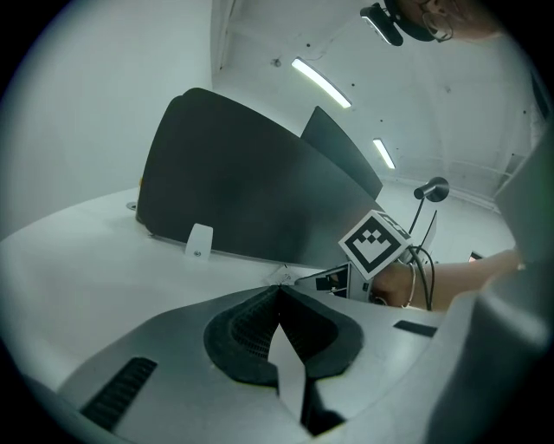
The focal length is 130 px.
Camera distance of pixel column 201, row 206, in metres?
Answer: 0.185 m
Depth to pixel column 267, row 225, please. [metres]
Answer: 0.238 m
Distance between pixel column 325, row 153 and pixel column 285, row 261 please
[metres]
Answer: 0.369 m
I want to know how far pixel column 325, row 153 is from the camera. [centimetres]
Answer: 39.9 cm
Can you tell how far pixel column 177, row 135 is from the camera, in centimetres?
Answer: 13.8 cm
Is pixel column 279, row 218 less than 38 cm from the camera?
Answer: Yep
